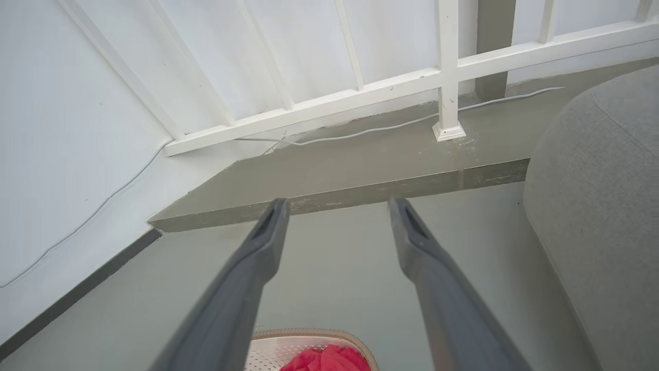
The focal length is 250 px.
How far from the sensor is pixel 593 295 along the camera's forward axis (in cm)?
27.1

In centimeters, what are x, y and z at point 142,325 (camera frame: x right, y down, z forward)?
(-50.1, 38.1, 66.4)

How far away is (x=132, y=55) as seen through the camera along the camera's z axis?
0.663 m

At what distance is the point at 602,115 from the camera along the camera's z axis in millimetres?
266

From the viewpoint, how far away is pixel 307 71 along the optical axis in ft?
2.775

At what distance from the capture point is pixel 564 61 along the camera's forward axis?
0.695 metres

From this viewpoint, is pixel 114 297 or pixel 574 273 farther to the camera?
pixel 114 297

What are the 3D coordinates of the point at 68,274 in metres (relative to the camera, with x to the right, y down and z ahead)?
(-0.861, 0.295, 0.797)

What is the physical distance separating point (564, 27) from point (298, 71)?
761 millimetres

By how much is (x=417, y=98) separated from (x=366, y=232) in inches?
19.88

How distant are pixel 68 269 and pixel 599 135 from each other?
4.308 ft

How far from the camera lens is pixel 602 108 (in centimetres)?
26.8

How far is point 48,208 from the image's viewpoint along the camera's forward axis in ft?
2.285

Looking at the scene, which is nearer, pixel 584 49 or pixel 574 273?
pixel 574 273

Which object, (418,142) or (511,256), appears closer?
(511,256)

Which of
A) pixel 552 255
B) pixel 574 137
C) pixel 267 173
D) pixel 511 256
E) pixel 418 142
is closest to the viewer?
pixel 574 137

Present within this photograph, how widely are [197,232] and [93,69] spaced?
0.547m

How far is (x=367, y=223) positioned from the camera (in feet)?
2.130

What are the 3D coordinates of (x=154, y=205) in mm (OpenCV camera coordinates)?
(-605, 70, 868)

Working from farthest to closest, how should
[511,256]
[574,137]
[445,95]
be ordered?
[445,95] → [511,256] → [574,137]

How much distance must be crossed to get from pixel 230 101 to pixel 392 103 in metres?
0.564

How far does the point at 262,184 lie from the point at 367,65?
51.2 cm

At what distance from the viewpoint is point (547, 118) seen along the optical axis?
0.606 meters
